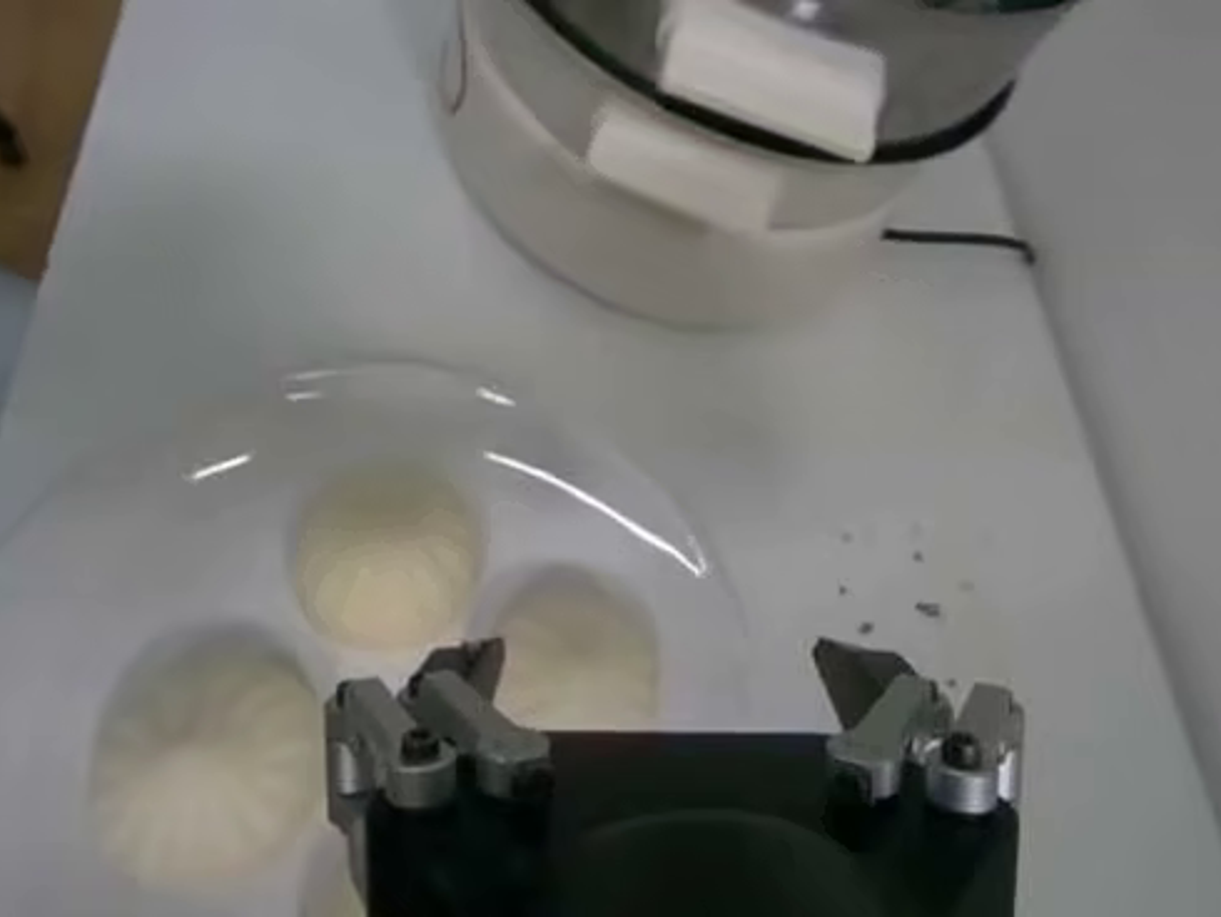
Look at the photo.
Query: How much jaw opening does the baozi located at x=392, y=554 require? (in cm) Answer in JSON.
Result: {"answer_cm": 7.9}
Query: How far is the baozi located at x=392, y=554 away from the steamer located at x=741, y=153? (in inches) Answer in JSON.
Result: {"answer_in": 8.8}
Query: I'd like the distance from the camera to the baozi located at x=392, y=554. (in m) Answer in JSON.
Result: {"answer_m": 0.366}
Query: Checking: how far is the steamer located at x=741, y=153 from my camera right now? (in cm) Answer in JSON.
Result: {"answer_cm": 32.5}
